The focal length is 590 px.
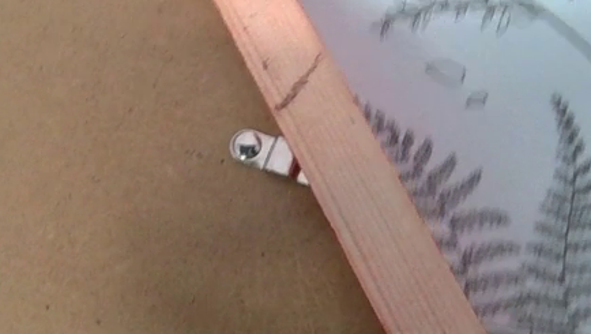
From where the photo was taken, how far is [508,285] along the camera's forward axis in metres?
0.121

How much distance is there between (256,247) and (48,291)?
0.182 feet

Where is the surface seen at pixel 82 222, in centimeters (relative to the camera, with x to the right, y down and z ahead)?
(-5.4, 1.4, 14.1)

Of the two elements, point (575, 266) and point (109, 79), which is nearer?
point (575, 266)

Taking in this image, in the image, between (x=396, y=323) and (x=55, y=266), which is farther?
(x=55, y=266)

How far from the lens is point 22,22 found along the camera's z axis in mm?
159

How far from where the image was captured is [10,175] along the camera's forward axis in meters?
0.149

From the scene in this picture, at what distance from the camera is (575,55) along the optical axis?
130mm

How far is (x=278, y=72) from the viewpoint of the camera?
0.400ft

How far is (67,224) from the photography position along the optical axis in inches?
5.58

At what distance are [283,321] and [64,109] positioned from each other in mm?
80

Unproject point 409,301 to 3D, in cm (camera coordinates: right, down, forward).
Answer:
(2.0, 2.5, 10.7)

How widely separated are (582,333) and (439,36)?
0.069 meters

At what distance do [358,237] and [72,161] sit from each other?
7.9 cm

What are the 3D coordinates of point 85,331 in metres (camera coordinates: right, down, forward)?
(-0.051, 0.040, 0.134)

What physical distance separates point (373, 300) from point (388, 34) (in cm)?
6.4

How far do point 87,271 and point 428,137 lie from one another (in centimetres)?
8.6

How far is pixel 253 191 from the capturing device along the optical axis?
0.436ft

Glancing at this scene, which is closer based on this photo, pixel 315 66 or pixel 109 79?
pixel 315 66

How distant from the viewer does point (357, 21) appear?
143 millimetres

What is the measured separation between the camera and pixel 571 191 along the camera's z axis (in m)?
0.123
